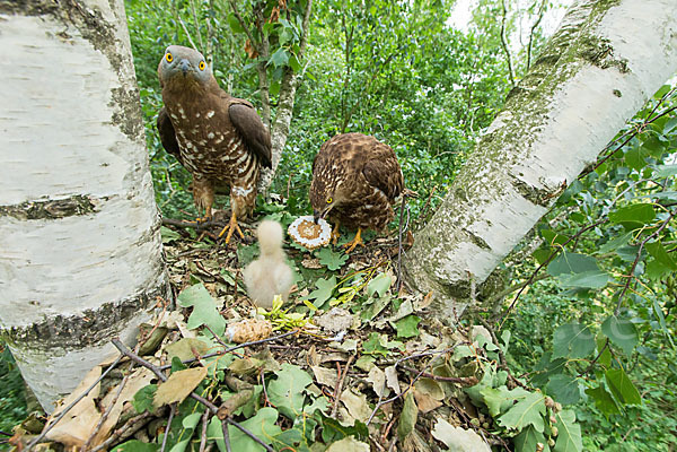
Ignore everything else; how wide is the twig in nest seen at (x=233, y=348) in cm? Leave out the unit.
0.4

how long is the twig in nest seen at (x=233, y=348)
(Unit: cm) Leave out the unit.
17.6

